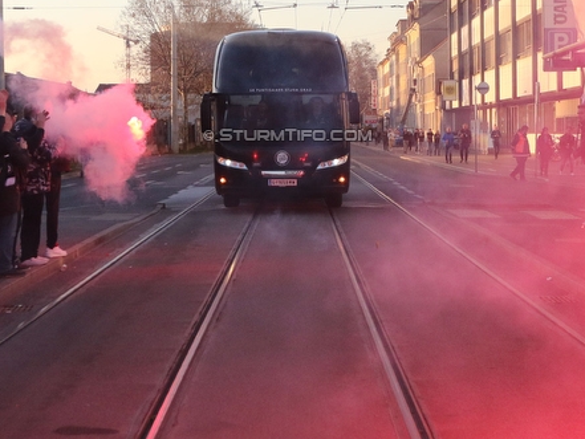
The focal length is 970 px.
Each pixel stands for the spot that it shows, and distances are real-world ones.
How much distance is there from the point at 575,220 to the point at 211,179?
59.1 ft

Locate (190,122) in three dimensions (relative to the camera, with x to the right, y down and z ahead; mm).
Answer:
(-7848, -7447, 73981)

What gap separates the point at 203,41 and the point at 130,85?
166 feet

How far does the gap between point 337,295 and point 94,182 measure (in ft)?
39.4

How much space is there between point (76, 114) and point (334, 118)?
6294mm

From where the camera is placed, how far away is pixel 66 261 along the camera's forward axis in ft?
40.8

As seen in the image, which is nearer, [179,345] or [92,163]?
[179,345]

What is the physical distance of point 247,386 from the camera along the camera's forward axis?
21.1 feet

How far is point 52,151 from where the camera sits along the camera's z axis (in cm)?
1160

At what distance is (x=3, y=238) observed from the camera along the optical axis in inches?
422

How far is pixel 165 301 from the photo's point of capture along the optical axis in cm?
972

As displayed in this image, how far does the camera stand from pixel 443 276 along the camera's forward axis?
11364 mm

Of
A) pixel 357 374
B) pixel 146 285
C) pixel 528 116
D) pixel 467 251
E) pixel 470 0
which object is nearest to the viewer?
pixel 357 374

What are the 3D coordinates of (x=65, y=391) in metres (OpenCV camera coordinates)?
(-1.45, 1.10, 6.31)

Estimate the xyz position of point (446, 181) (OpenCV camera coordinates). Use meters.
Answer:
(5.11, -1.29, 32.22)

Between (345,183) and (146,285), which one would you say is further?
(345,183)

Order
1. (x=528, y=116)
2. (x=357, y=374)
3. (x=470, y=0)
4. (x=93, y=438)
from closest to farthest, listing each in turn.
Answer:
(x=93, y=438), (x=357, y=374), (x=528, y=116), (x=470, y=0)

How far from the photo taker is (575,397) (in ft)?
20.0

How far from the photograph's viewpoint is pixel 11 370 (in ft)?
22.7

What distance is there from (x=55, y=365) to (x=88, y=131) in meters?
8.67

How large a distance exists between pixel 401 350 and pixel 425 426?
195 cm

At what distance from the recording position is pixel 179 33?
215ft
